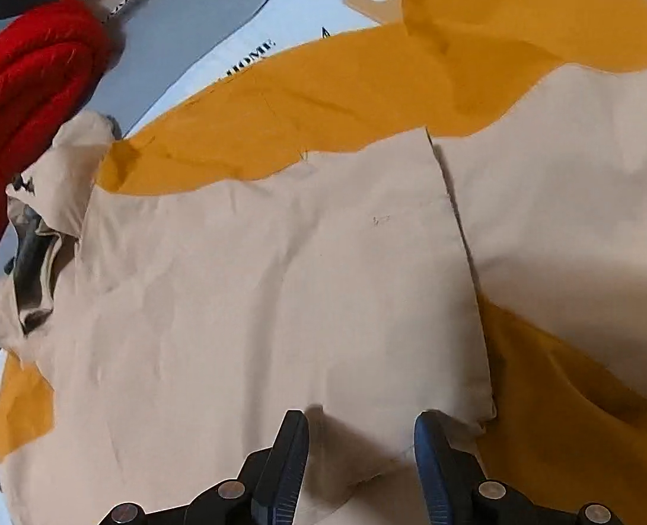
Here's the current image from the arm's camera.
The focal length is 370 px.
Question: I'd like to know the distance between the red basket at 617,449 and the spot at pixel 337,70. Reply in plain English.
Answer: I don't see a red basket.

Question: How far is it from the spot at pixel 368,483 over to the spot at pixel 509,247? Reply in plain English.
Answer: The distance separating the spot at pixel 368,483 and the spot at pixel 509,247 is roughly 104 millimeters.

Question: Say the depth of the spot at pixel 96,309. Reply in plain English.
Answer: In this image, the depth of the spot at pixel 96,309 is roughly 222 millimeters.

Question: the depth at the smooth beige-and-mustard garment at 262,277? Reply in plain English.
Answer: The smooth beige-and-mustard garment at 262,277 sits 163 millimeters from the camera.

